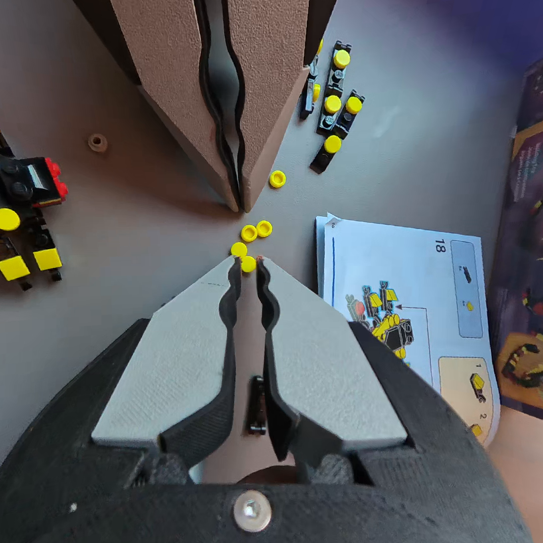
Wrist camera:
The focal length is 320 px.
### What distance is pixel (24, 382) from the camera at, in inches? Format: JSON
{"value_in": 5.1}

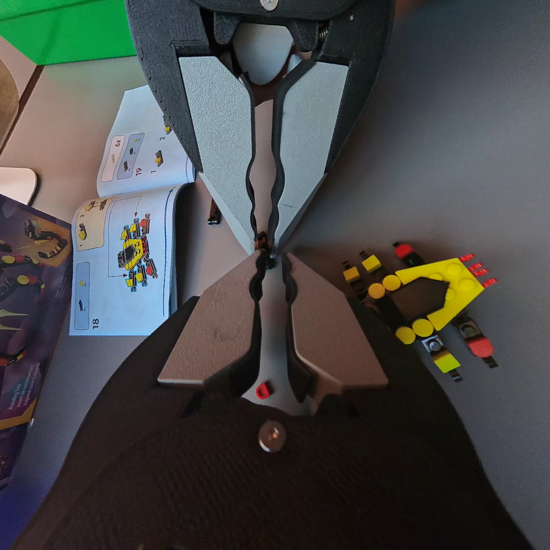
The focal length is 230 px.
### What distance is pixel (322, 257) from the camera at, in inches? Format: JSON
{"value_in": 6.0}

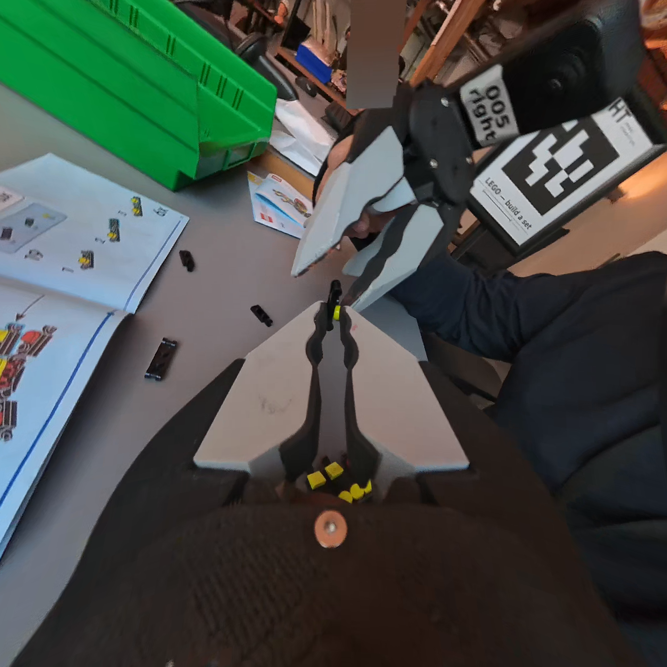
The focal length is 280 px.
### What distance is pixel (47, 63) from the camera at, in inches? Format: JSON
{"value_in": 8.8}

